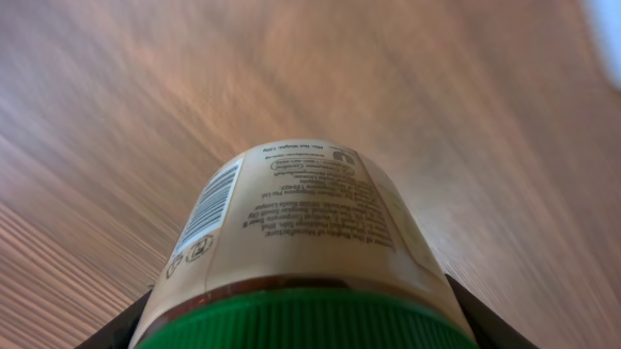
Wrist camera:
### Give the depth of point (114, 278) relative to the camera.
Somewhere near 24.4 cm.

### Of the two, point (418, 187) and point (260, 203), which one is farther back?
Point (418, 187) is further.

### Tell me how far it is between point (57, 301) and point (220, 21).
Just about 22.8 cm.

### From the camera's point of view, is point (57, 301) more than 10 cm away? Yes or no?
Yes

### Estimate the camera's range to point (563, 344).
Roughly 31.7 cm from the viewpoint.

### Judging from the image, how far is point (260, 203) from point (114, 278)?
Around 22.5 cm.

